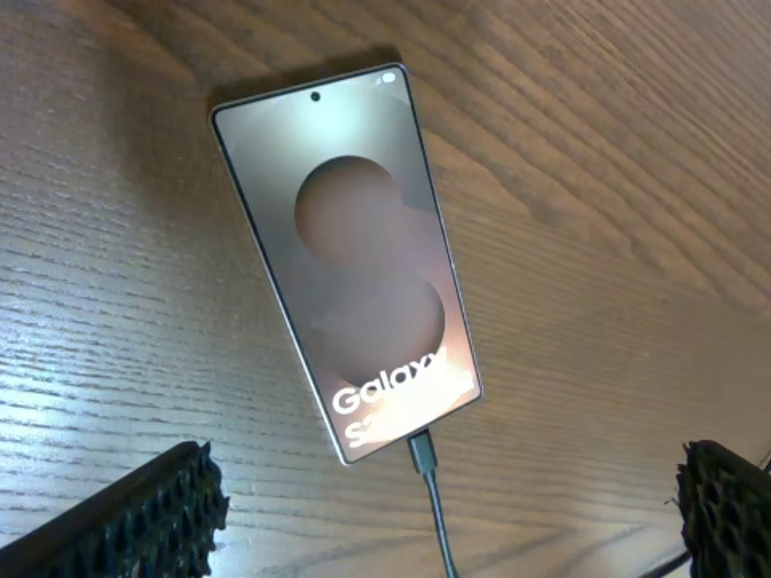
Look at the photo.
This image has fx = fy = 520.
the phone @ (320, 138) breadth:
76 mm.
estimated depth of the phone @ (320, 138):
197 mm.
